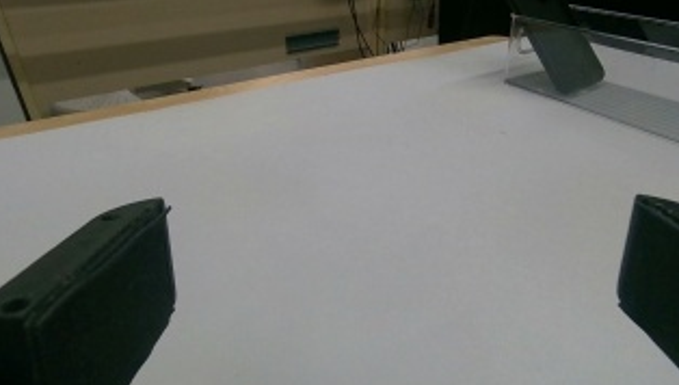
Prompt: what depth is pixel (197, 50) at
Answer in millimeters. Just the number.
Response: 1495

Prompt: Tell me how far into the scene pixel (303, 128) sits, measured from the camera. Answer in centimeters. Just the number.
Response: 42.1

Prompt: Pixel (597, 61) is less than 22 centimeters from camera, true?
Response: No

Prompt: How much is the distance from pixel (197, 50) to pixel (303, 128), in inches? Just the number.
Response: 48.0

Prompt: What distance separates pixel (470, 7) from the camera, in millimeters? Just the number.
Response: 1479

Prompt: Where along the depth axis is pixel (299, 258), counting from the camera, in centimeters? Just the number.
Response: 26.6

